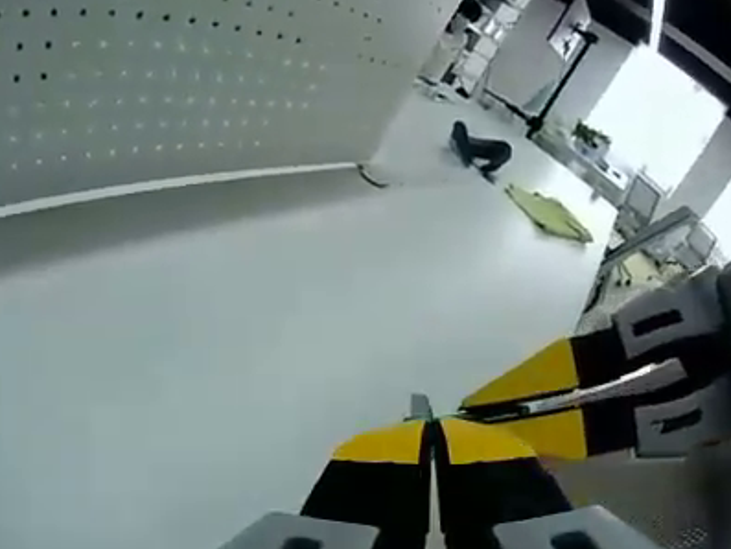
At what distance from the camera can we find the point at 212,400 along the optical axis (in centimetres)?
24.6

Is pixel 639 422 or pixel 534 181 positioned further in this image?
pixel 534 181

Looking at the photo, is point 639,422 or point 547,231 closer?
point 639,422

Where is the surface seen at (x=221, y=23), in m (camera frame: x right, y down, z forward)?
(-0.139, -0.218, 0.280)

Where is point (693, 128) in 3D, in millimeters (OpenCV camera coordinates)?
(4452, -1946, 3650)

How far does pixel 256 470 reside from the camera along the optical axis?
0.224 meters

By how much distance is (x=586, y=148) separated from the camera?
318.1 cm

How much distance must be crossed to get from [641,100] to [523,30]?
1.997 meters

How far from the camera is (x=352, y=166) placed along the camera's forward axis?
0.607 meters

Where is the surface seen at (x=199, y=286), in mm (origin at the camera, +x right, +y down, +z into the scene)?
(-142, 12, 312)

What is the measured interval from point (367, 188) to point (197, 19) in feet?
1.185

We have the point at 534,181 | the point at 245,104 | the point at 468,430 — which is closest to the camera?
the point at 468,430

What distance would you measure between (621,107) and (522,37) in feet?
5.789

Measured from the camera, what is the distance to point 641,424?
0.116 meters

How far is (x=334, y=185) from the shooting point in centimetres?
54.1

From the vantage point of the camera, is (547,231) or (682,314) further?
(547,231)

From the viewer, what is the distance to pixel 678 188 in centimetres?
405.7

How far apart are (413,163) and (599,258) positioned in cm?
54.6

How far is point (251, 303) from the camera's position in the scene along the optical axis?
32.6 centimetres

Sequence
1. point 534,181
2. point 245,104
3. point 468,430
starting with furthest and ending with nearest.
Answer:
point 534,181 → point 245,104 → point 468,430

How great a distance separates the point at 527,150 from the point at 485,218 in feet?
3.364

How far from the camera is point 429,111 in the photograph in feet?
3.893

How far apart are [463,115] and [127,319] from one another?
4.807 feet
